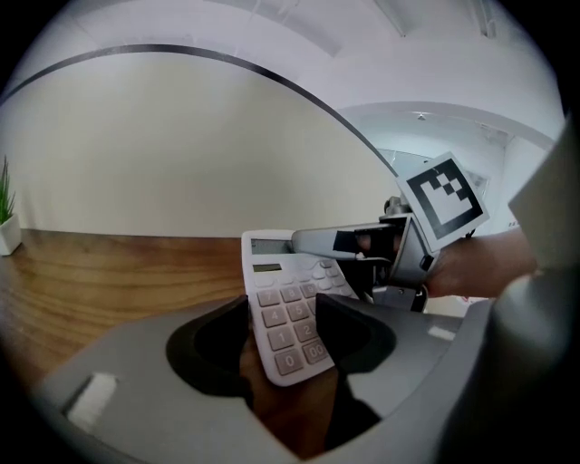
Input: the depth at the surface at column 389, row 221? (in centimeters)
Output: 9.9
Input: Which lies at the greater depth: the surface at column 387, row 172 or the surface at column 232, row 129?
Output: surface at column 387, row 172
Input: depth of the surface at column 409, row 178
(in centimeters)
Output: 8.0
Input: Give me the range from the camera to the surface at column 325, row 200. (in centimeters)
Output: 29.0
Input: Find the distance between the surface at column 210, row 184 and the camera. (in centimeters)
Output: 16.9
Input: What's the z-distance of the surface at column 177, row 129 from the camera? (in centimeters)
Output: 11.6
